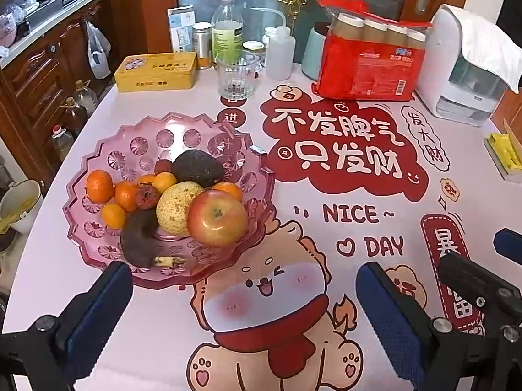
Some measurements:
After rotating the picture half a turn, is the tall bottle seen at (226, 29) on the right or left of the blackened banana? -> Left.
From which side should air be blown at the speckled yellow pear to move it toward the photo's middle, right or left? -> Left.
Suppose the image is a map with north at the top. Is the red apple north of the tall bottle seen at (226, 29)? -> No.
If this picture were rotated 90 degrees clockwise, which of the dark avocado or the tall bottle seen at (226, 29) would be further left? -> The dark avocado.
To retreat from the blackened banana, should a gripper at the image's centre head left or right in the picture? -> Right.
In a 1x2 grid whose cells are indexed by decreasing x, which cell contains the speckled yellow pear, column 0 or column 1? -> Column 1.
